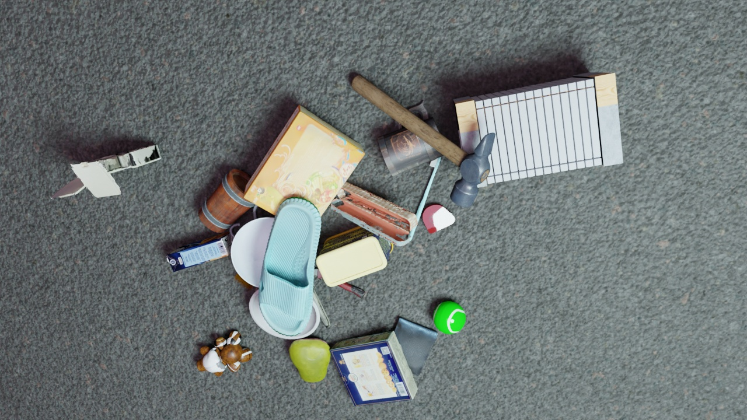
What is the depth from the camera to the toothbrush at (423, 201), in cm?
104.7
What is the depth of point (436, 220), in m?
1.04
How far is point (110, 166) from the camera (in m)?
0.98
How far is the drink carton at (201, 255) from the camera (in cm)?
110.7
